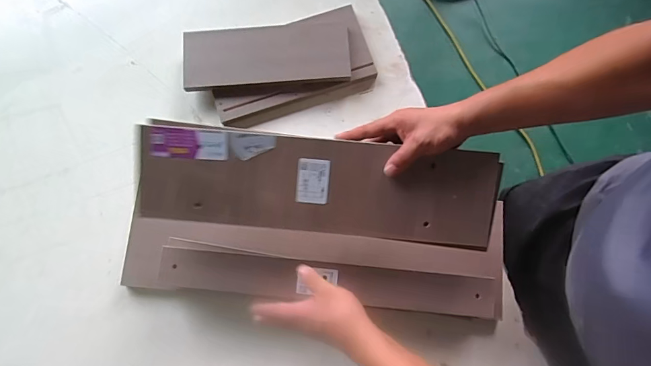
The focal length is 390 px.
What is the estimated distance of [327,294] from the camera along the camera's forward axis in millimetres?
487

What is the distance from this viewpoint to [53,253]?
2.346ft

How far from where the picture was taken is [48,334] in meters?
0.69

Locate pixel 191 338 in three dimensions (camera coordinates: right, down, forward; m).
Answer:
(-0.231, 0.269, 0.676)

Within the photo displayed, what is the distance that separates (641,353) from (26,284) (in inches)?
34.70

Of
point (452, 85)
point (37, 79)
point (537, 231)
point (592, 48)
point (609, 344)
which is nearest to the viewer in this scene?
point (609, 344)

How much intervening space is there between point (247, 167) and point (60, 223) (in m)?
0.43

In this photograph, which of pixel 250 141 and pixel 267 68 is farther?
pixel 267 68

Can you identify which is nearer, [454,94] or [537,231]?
[537,231]

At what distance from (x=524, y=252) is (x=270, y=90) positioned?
20.99 inches

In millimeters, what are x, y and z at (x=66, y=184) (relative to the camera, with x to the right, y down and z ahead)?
(-489, 2, 740)

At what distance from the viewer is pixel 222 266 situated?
62.6 cm

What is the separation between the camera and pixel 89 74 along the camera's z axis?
79.4 cm

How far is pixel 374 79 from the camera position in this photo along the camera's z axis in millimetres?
762

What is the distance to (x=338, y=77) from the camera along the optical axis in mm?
741

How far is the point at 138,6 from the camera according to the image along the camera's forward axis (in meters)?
0.83

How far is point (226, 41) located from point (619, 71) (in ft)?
2.02

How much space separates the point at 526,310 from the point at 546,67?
40.8 cm

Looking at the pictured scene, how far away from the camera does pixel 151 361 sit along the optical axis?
66.4cm

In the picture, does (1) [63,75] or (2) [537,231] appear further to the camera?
(1) [63,75]

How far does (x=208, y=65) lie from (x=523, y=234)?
0.65 meters

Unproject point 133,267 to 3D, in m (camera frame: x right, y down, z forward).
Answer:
(-0.336, 0.148, 0.686)

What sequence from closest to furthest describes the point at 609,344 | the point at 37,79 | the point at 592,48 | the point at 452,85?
the point at 609,344
the point at 592,48
the point at 37,79
the point at 452,85
